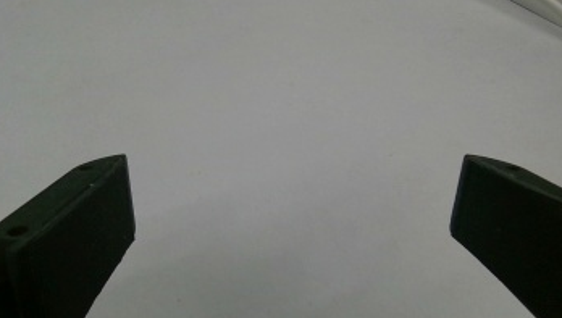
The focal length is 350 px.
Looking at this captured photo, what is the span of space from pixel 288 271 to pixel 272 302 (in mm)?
15

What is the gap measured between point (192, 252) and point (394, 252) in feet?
0.300

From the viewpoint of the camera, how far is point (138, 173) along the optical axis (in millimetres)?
176

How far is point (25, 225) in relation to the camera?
6.1cm

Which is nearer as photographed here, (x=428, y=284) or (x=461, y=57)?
(x=428, y=284)

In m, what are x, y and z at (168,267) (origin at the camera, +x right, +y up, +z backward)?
(-0.048, -0.046, -0.148)

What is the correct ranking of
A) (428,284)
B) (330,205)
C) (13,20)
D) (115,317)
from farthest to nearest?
(13,20), (330,205), (428,284), (115,317)

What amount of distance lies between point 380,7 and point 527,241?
27.1cm

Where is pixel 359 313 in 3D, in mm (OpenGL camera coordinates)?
(32, -64, -143)

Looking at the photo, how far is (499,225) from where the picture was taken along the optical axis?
0.274 feet

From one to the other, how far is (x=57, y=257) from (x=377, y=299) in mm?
125

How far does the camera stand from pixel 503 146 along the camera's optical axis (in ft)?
0.689

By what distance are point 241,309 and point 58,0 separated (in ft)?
0.899

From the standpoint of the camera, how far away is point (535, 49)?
0.281m

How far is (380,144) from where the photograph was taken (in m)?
0.203

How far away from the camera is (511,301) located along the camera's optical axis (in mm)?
152

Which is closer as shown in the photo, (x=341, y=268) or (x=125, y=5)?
(x=341, y=268)

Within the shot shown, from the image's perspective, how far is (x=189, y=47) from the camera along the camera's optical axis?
9.63 inches

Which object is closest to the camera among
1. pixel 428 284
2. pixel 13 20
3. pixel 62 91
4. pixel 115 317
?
pixel 115 317

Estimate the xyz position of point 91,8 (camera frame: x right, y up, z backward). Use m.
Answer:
(-0.145, 0.115, -0.265)

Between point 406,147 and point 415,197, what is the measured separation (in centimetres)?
3.4

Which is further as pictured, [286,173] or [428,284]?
[286,173]

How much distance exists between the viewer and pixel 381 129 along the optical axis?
0.210 meters
